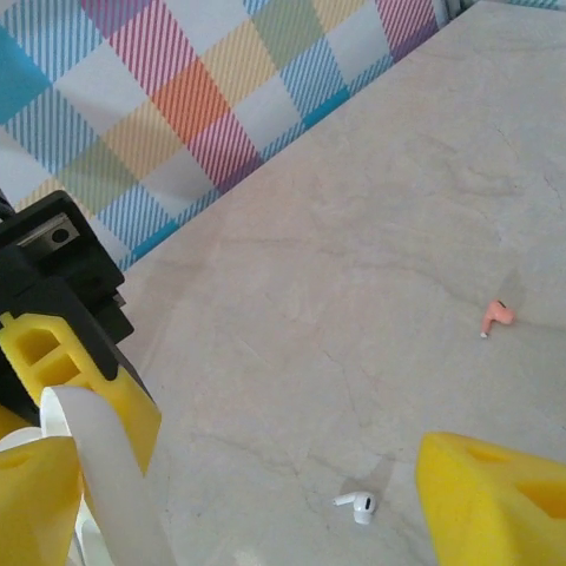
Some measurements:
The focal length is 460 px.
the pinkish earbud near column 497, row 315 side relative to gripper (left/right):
right
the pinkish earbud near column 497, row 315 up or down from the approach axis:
down
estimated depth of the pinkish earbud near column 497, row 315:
371 millimeters
